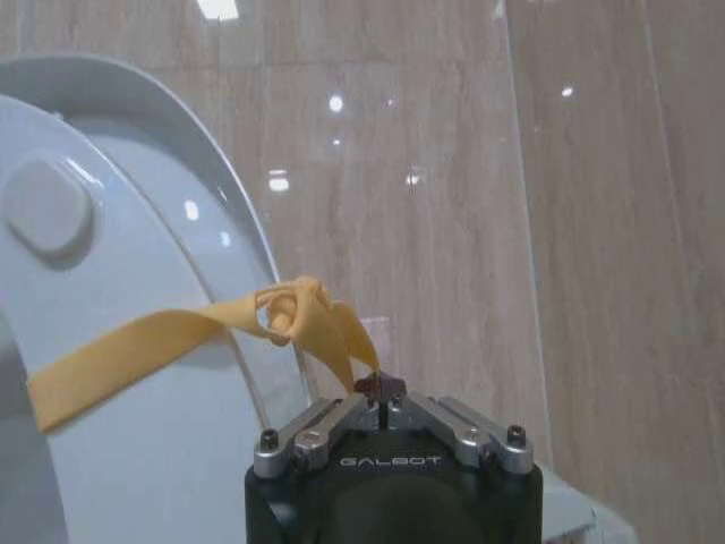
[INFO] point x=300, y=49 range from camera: 0.70 m.
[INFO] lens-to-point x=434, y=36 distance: 0.72 m.
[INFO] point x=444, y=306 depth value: 0.65 m.
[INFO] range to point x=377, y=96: 0.70 m.
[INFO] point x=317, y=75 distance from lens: 0.69 m.
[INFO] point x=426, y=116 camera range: 0.70 m.
